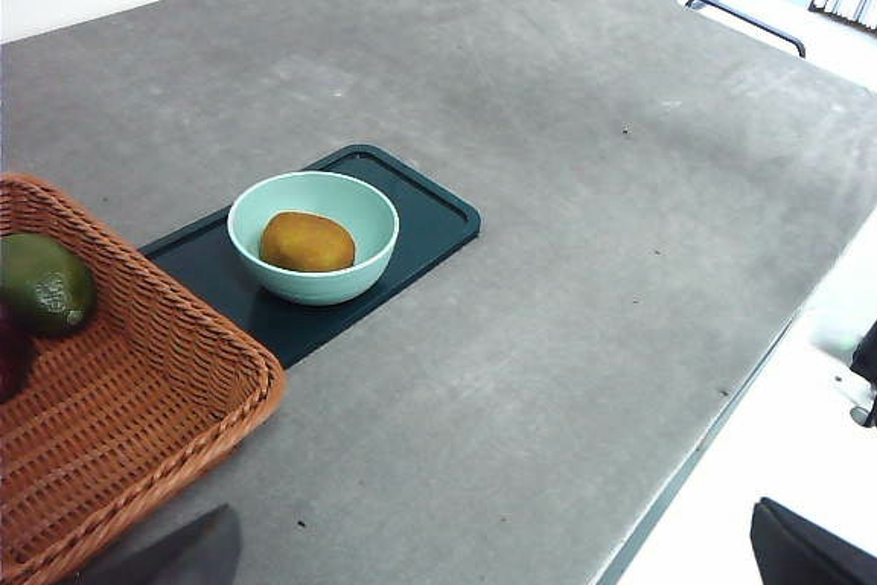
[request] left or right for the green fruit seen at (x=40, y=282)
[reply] left
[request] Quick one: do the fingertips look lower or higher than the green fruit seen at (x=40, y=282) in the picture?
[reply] lower
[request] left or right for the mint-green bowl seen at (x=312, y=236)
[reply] left
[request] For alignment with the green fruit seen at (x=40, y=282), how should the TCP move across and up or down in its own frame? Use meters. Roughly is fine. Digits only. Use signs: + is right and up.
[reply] -0.29, -0.04
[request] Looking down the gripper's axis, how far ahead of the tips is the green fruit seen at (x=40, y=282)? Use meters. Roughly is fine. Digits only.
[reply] 0.31
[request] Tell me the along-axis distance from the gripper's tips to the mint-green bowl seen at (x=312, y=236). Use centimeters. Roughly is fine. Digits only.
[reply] 40
